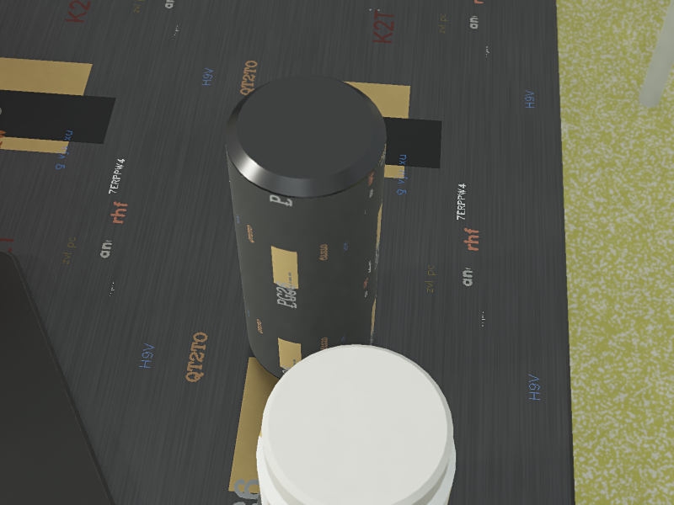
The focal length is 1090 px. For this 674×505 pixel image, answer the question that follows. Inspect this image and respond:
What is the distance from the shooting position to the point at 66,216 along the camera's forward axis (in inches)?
19.72

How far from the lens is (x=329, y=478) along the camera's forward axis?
311 mm

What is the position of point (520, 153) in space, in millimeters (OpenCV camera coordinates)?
(88, -47, 524)

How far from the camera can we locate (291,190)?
0.344 metres

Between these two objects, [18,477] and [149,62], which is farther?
[149,62]

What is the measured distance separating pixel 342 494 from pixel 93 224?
235 mm

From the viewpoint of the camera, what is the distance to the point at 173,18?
1.890ft

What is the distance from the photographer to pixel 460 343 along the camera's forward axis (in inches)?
18.25

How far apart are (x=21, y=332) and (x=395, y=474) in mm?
209

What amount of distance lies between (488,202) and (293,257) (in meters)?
0.161

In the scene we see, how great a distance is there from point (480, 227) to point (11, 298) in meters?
0.209

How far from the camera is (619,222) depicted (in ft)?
4.395

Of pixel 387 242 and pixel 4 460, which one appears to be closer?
pixel 4 460

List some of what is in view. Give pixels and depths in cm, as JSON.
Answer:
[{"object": "can", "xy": [307, 215], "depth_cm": 35.1}]

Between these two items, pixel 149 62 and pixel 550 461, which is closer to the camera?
pixel 550 461

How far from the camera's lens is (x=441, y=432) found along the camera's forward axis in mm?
320

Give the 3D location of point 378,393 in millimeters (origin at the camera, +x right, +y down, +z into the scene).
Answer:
(12, 42, 327)

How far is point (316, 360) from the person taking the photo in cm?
33.3
